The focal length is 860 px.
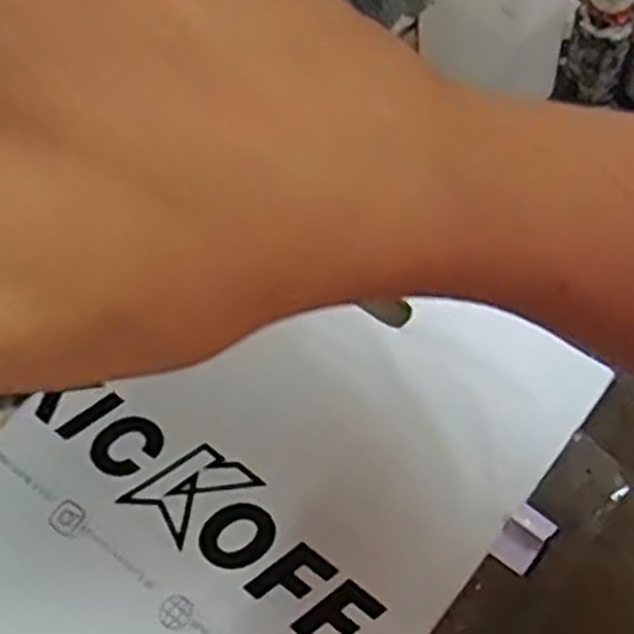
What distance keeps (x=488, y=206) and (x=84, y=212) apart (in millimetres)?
79

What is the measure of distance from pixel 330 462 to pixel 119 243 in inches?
16.71

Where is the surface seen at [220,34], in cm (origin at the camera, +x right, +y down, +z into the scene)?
(-1.7, -5.1, 16.2)

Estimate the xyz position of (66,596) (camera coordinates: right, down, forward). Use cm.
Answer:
(-15.3, 17.3, 54.2)

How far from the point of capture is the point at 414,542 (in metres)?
0.531

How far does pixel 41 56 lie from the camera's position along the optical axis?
14.7cm

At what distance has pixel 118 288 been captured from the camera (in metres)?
0.152

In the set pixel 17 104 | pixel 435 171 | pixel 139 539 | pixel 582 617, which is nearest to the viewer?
pixel 17 104

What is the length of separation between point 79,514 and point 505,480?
0.904 feet

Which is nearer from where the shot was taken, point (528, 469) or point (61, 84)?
point (61, 84)

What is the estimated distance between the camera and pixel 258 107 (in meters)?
0.159

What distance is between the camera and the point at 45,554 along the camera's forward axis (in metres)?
0.558

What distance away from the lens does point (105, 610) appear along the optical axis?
53.5cm

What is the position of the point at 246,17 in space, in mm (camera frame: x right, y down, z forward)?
(-13, -56, 166)

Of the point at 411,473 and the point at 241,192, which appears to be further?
the point at 411,473

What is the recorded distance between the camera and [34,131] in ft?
0.479

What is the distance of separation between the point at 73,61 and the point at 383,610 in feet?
1.427

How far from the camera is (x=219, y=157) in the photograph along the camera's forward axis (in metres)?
0.155

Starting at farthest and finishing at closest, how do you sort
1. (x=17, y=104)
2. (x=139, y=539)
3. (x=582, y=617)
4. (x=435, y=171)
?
(x=139, y=539), (x=582, y=617), (x=435, y=171), (x=17, y=104)

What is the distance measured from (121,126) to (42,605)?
46.0 cm

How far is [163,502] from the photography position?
1.864 ft

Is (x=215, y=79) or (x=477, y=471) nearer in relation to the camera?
(x=215, y=79)

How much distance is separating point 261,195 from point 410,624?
0.416 metres
